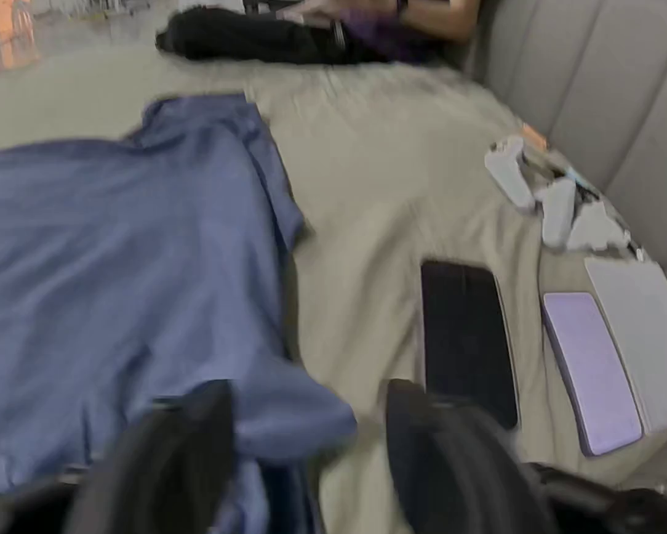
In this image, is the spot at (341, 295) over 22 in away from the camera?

No.

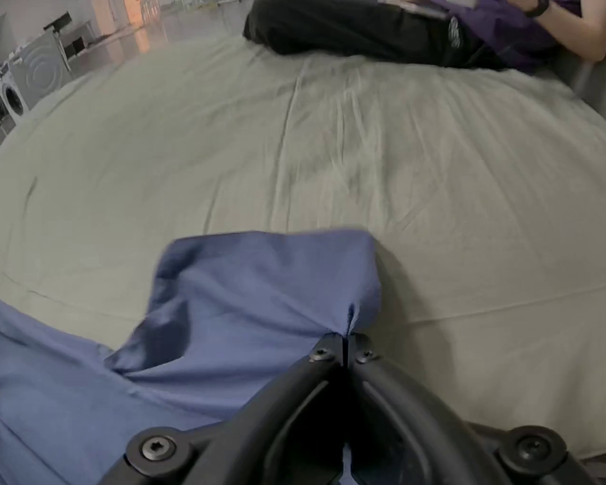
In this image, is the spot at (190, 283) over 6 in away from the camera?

Yes.

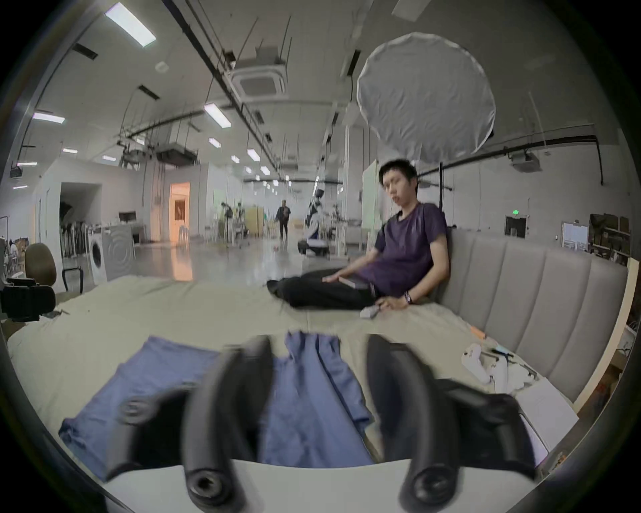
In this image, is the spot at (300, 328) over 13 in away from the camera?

Yes.

